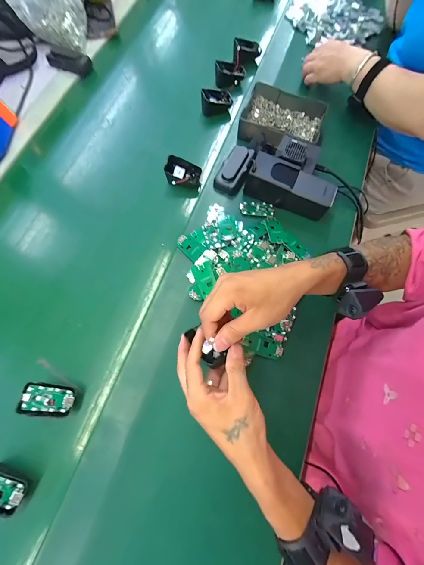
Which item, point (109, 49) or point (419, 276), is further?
point (109, 49)

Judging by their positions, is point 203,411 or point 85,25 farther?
point 85,25

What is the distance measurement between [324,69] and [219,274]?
51.6 centimetres

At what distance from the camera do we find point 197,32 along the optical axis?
88.2cm

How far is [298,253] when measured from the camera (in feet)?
1.44

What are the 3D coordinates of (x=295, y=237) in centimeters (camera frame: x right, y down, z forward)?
(15.4, -8.3, 46.0)

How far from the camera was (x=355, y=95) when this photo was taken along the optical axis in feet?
1.73

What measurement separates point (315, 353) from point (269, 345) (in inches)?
3.15

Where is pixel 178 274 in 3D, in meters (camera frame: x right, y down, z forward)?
(-0.059, -0.013, 0.436)

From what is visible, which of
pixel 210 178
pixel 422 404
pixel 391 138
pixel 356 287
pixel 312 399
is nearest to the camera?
pixel 422 404

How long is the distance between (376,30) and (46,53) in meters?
0.84

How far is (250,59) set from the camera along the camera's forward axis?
0.61m

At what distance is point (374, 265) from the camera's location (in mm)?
324

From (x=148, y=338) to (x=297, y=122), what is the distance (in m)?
0.53

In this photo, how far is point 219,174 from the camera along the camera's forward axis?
0.47 meters

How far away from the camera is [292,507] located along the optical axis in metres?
0.24

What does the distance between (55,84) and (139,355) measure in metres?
0.71

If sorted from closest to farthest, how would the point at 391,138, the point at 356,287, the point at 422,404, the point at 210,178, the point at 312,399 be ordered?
1. the point at 422,404
2. the point at 356,287
3. the point at 312,399
4. the point at 210,178
5. the point at 391,138

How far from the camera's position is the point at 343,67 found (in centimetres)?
52.5

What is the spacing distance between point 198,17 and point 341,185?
858 mm

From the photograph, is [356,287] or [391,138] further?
[391,138]

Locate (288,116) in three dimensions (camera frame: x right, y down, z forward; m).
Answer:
(0.167, -0.361, 0.543)

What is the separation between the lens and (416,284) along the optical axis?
1.089ft
